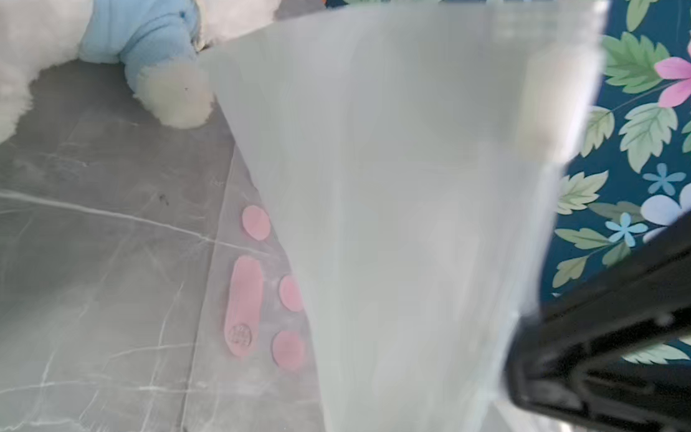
1. Need to know the nearer one: the spot at (615, 274) or the spot at (213, 398).
Options: the spot at (213, 398) | the spot at (615, 274)
the spot at (615, 274)
2. Of the two, the spot at (53, 285) and the spot at (670, 411), which one is farther back?
Options: the spot at (670, 411) | the spot at (53, 285)
the spot at (53, 285)
3. Could you tell me how far apart the spot at (670, 411) and the spot at (213, 398) really are?
Options: 95.6 cm | 10.4 cm | 21.8 cm | 45.7 cm
21.8 cm
